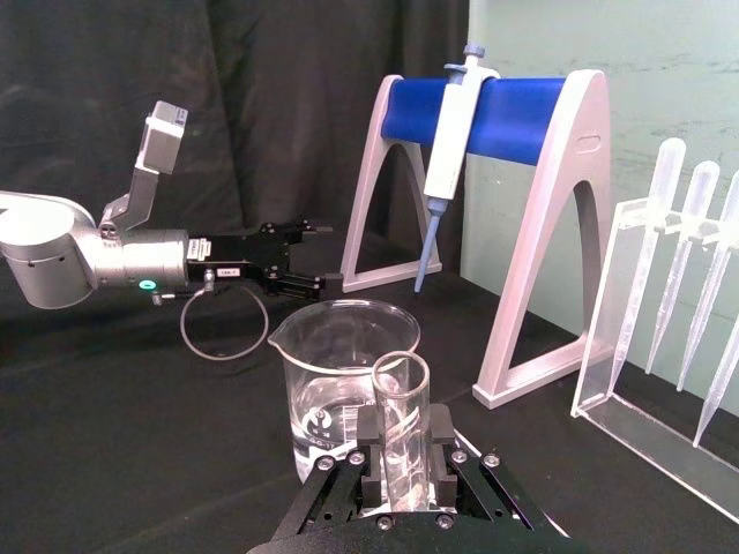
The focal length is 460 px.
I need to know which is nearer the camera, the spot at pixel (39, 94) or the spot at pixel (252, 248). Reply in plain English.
Going with the spot at pixel (252, 248).

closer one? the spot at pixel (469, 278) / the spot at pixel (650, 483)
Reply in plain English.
The spot at pixel (650, 483), by the look of it.

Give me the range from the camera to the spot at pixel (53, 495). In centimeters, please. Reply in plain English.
About 32.4 cm.

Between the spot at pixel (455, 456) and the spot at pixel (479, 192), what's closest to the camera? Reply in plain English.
Should be the spot at pixel (455, 456).

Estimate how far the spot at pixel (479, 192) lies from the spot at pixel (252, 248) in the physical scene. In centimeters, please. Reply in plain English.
Estimated: 67.7 cm.

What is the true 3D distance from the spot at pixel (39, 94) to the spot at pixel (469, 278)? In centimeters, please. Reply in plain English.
The distance is about 89.7 cm.

